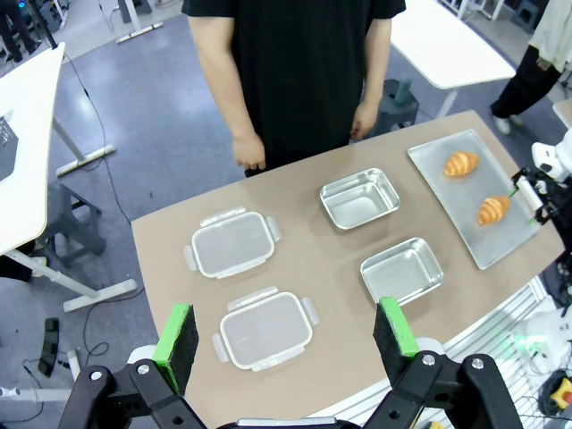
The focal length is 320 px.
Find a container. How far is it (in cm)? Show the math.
Location: (362, 197)
Edges: (327, 212), (391, 185)
Size in the image = √((391 − 327)² + (212 − 185)²) = 69 px
True size ≈ 18.3 cm
Distance = focal length × true size / size in the image = 320 × 18.3 / 69 = 84.9 cm
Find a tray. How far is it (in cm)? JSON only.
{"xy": [461, 196], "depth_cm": 84.7}
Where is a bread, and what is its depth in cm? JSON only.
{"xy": [495, 207], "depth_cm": 78.0}
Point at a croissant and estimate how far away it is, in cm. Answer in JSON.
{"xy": [461, 163], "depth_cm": 84.3}
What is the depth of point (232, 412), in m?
0.61
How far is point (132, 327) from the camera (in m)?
1.52
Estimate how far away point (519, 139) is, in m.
2.13
